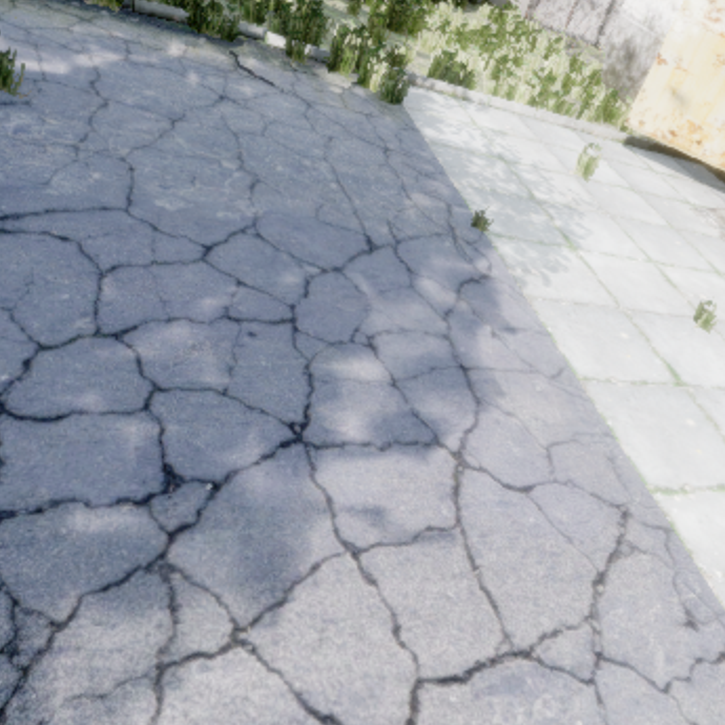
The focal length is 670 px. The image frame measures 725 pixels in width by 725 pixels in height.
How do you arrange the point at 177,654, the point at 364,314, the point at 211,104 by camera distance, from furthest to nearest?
1. the point at 211,104
2. the point at 364,314
3. the point at 177,654

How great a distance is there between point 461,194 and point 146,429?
4268 mm

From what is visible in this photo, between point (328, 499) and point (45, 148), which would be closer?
point (328, 499)

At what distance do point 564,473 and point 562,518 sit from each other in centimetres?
34

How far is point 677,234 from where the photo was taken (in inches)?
295

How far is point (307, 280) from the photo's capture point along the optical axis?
460 cm

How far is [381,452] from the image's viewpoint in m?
3.51

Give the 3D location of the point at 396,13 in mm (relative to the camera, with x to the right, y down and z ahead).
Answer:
(632, -5726, 11016)

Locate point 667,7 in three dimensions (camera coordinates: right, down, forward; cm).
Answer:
(571, -664, 1165)

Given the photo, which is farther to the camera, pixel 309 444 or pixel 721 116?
pixel 721 116

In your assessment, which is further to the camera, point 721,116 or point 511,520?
point 721,116

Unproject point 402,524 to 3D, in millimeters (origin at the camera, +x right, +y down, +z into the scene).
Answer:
(212, 756, 3171)

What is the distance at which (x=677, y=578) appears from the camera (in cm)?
328

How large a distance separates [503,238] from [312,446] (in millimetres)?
3365

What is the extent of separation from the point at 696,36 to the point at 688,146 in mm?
1432

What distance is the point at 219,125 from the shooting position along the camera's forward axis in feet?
20.3

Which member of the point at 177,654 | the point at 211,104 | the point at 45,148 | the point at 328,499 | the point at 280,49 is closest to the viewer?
the point at 177,654

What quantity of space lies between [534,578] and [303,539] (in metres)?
1.09

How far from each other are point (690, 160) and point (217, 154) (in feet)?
27.7

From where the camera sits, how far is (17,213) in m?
4.36

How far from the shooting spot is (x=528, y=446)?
3816mm

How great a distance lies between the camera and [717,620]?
10.2 ft

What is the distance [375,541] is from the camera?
10.1 feet
